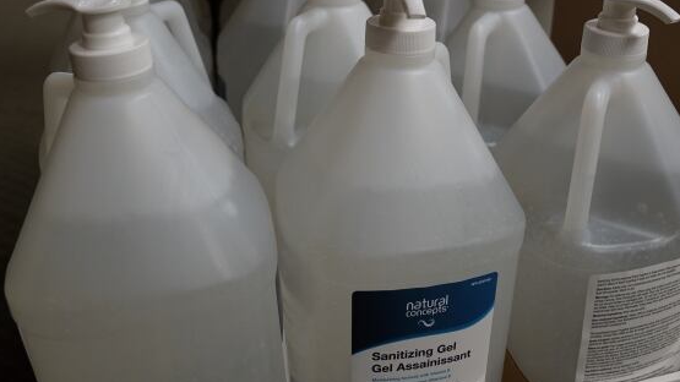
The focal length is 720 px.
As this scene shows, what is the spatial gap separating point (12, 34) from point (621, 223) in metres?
3.53

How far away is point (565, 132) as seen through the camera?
2.18ft

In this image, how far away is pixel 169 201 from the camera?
0.55 m

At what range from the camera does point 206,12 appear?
1.28 meters

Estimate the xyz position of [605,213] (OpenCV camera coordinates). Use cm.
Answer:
(26, 2, 68)

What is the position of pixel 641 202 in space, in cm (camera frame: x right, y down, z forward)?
(28, 1, 66)

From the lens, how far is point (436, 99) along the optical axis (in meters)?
0.57

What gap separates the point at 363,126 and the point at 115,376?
0.93 feet

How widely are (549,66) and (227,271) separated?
1.56 ft

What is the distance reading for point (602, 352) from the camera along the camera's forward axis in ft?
2.28

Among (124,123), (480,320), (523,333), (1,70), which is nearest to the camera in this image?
(124,123)

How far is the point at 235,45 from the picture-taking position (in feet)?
3.36

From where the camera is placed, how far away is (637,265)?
663 millimetres

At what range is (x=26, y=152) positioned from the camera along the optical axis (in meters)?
2.38

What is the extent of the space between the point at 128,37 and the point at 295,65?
0.22m

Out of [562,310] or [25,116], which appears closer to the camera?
[562,310]

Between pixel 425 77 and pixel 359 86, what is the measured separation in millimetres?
54

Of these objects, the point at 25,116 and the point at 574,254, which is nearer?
the point at 574,254

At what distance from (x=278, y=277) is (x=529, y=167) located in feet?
0.92

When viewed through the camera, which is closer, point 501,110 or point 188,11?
point 501,110

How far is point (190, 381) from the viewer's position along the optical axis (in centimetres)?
62

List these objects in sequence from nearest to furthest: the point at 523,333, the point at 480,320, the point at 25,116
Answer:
the point at 480,320 < the point at 523,333 < the point at 25,116

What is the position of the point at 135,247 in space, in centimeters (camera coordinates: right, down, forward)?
(-15, 4, 55)
